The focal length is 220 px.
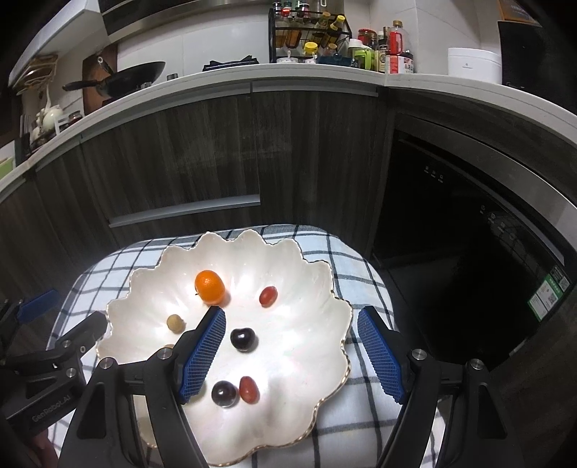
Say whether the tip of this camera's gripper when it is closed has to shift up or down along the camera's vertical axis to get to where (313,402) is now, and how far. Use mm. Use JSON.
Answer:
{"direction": "down", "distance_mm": 91}

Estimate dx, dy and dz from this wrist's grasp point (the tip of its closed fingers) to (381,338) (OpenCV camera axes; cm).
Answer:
(3.7, 0.2, -4.5)

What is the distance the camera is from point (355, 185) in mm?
690

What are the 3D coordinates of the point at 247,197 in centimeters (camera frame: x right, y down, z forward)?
(-13.6, -15.6, 66.6)

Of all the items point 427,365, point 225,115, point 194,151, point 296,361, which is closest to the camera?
point 427,365

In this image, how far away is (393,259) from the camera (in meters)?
0.691

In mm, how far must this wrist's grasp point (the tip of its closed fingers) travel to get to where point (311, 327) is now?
122

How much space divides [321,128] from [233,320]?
541 mm

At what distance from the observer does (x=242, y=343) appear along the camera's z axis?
0.224 metres

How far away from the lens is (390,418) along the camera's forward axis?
0.159 metres

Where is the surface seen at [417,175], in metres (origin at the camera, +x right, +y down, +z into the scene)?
(0.324, -0.187, 0.484)

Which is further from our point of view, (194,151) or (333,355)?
(194,151)

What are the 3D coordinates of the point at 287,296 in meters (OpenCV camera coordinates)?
(-0.005, 0.062, 0.280)

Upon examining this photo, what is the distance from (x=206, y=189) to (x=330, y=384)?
62.4 cm

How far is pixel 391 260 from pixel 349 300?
0.487 meters

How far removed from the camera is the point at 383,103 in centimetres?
51.5

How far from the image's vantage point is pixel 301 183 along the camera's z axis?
0.662m

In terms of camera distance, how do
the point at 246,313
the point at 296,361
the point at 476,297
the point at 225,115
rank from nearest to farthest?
the point at 296,361 < the point at 246,313 < the point at 476,297 < the point at 225,115

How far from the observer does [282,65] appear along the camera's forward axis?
0.412 m

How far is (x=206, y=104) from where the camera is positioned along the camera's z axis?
0.466 m

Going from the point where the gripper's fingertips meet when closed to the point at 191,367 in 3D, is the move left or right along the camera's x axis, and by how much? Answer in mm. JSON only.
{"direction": "left", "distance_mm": 39}

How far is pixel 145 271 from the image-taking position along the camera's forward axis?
260mm

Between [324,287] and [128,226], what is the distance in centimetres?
75.1

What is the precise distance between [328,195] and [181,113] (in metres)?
0.518

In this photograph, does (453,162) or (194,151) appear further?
(194,151)

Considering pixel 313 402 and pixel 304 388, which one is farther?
pixel 304 388

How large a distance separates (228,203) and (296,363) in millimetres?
556
